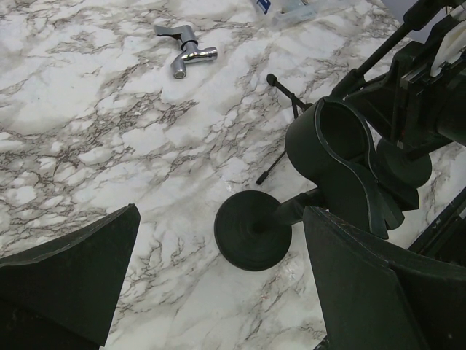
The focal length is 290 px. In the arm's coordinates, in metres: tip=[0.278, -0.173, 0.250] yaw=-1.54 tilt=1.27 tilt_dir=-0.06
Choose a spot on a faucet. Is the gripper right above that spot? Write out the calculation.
Faucet: at (191, 55)
Spot straight below the gripper: (180, 261)
Error right in the image: about -0.006 m (measured in the arm's xy plane; from this camera angle, the point appears right of the landing spot)
Error up in the image: about 0.306 m
Image right, in the arm's axes = (cos(yaw), sin(yaw)) = (cos(-1.54), sin(-1.54)) = (0.031, -1.000)
Image up, in the arm's axes = (-sin(yaw), cos(yaw)) = (1.000, 0.031)
Move = error right * image right + error up * image up = -0.006 * (0.031, -1.000) + 0.306 * (1.000, 0.031) = (0.306, 0.015) m
Goal = tip + move = (0.278, -0.173) + (0.306, 0.015) = (0.584, -0.158) m
Length of the move = sqrt(0.306^2 + 0.015^2) = 0.306 m
Lined up (within 0.02 m)? 0.306 >= 0.02, so no
